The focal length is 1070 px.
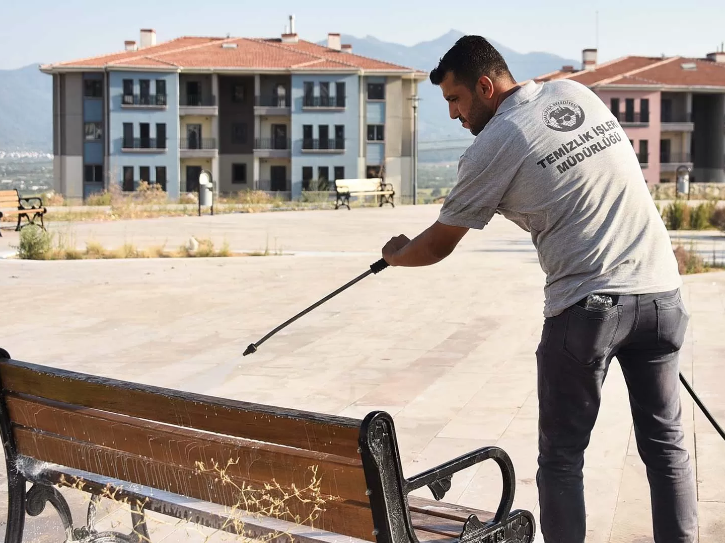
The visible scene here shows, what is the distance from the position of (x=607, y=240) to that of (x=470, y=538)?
97 centimetres

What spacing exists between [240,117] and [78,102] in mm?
10345

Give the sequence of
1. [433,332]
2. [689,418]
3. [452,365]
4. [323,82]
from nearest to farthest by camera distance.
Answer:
1. [689,418]
2. [452,365]
3. [433,332]
4. [323,82]

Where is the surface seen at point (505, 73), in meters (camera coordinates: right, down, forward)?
(0.44, -0.62, 3.32)

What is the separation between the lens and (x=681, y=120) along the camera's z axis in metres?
76.5

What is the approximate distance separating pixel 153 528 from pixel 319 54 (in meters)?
69.9

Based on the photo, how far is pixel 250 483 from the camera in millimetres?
2879

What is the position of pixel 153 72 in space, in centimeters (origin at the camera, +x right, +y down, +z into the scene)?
(-1304, -1241, 6656)

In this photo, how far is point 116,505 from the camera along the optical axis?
14.5 ft

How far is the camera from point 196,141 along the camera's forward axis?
69887 millimetres

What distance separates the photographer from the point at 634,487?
483cm

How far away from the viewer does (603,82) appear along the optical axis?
241 feet

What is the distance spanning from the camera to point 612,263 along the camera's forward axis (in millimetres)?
3211

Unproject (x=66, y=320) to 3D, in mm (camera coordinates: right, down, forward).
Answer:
(-2737, 454, 9878)

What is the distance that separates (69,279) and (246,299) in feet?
10.5

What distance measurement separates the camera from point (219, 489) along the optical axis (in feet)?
9.76

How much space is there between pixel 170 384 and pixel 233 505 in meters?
4.16

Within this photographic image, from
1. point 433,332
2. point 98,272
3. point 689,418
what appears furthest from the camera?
point 98,272

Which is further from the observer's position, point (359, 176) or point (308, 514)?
point (359, 176)

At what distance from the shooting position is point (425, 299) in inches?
447

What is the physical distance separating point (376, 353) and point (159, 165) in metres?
61.7

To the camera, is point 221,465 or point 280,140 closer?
point 221,465

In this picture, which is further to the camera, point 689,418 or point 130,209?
point 130,209
